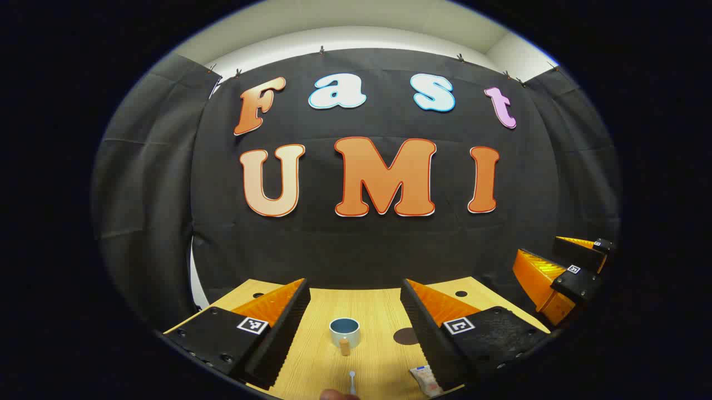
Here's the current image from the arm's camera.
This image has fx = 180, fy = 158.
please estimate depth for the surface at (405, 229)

It's about 64.4 cm away.

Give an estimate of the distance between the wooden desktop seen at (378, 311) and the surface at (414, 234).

roughly 35.8 cm

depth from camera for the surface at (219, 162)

Maybe 62.6 cm.

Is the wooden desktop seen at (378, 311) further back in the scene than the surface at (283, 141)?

nope

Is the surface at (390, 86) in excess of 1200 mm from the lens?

nope

